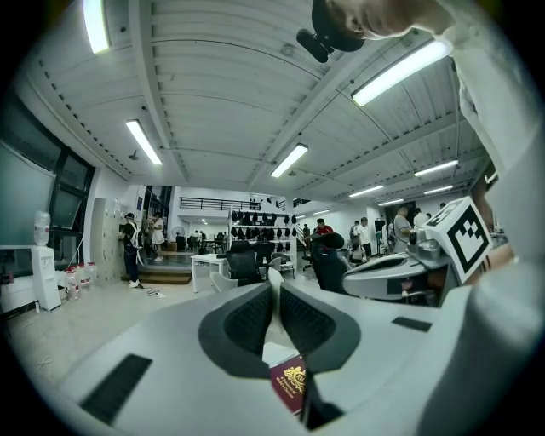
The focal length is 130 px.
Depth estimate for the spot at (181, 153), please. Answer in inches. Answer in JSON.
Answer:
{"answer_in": 88.6}
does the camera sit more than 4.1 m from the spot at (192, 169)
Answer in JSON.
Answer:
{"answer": false}
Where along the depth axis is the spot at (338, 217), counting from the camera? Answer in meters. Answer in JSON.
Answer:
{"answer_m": 4.650}
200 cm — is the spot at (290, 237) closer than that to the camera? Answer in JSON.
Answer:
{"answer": false}
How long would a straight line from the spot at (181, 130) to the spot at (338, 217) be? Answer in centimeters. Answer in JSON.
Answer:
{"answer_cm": 525.3}
